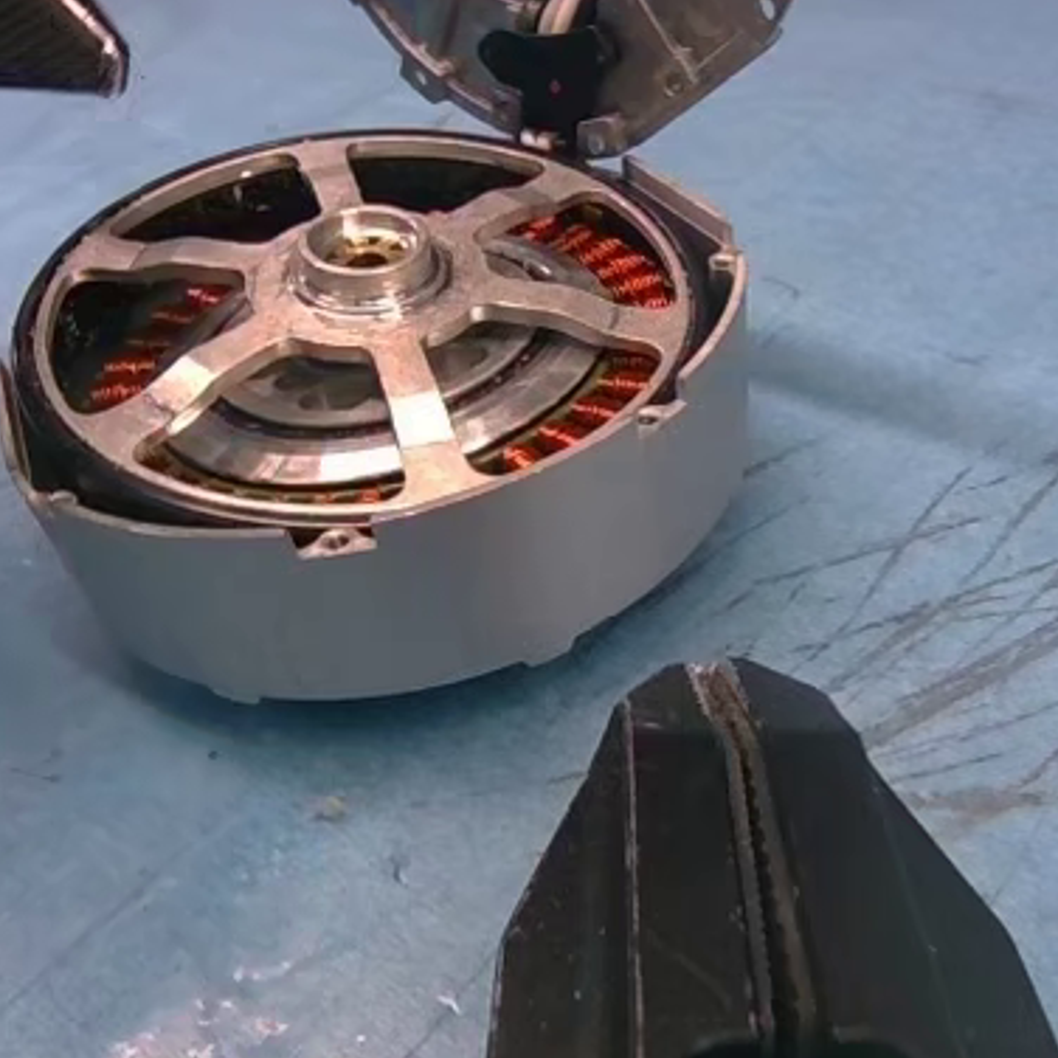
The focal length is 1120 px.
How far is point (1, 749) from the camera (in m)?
0.142
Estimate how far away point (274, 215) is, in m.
0.167
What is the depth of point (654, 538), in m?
0.133
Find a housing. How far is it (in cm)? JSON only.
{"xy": [364, 558], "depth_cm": 11.6}
